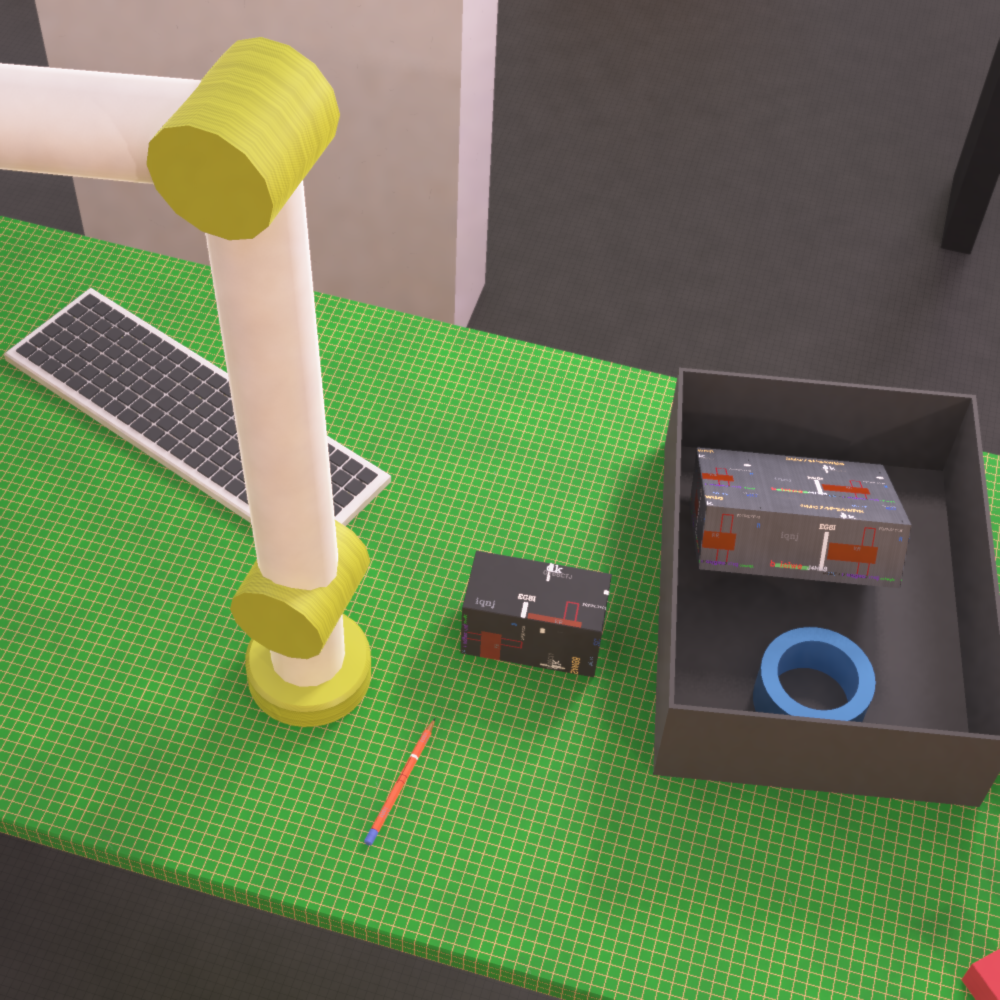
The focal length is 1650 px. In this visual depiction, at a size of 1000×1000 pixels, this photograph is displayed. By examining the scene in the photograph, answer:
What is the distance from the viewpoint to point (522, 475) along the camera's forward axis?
1.733 metres

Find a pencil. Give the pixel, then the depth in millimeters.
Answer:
(399, 785), 1496 millimeters

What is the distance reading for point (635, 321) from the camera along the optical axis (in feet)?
10.203

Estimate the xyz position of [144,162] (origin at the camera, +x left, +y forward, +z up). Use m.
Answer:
(0.227, 1.056, 0.216)

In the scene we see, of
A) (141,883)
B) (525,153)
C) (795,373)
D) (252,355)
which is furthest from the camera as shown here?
(525,153)

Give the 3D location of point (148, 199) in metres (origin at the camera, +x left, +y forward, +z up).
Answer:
(0.625, 2.941, 0.535)

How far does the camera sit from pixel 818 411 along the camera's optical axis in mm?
1700

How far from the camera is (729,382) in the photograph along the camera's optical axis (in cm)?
167.7

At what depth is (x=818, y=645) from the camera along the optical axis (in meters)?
1.564

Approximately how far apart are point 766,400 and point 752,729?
396 millimetres

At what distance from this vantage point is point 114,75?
42.20 inches

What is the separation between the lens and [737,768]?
4.916 ft

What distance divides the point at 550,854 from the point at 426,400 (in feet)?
1.792

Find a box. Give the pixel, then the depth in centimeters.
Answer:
(797, 518), 153.6 centimeters

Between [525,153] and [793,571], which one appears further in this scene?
[525,153]

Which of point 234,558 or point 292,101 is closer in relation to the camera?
point 292,101

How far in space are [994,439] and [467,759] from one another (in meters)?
1.744

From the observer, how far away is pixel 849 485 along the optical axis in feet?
5.312

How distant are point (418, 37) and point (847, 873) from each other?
152.1cm
